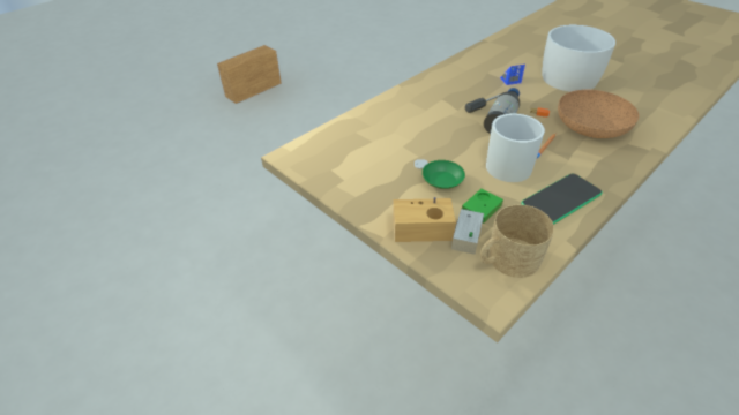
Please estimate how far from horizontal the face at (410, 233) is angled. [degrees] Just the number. 90
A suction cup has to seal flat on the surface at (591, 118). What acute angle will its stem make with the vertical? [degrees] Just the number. 1
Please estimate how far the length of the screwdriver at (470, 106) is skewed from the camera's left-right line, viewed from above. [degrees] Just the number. 34
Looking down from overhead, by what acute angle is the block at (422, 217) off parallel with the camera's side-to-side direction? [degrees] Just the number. 1
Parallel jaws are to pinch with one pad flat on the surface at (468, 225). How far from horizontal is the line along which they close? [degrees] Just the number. 89
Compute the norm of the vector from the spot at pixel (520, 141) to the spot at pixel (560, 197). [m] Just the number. 0.14
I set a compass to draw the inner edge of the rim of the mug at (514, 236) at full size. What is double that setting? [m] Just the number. 0.09
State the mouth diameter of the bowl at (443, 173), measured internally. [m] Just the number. 0.08
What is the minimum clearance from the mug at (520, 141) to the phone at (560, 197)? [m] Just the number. 0.04
